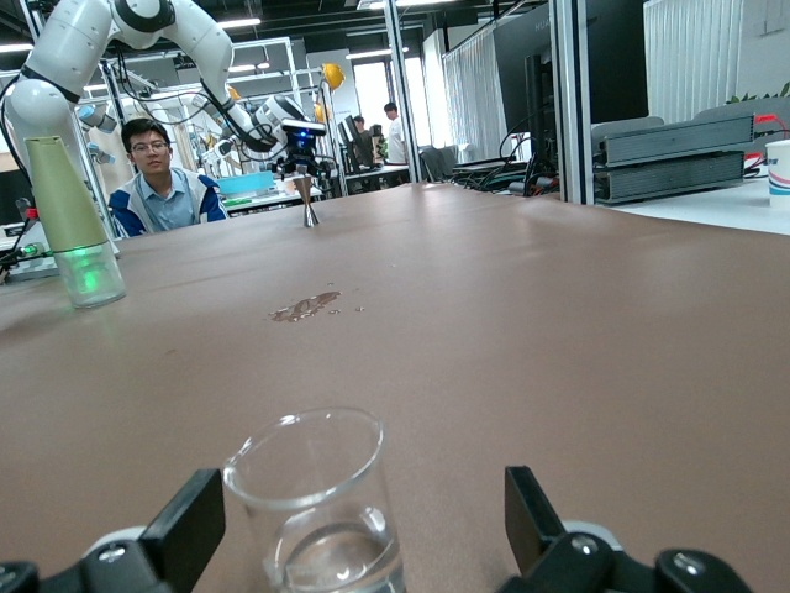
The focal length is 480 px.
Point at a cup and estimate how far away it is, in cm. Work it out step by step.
Location: (309, 482)
Edge pixels: (248, 516), (387, 497)
Apparent size = √((387 − 248)² + (516 − 497)²) = 140 px
True size ≈ 6.0 cm
Distance from the camera = focal length × true size / apparent size = 480 × 6.0 / 140 = 20.6 cm
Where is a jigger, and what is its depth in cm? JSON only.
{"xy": [303, 182], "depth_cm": 114.6}
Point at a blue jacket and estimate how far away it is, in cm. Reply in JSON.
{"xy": [130, 215], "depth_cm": 202.9}
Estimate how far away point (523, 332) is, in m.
0.36
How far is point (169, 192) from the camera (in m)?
2.08
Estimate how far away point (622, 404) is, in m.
0.25
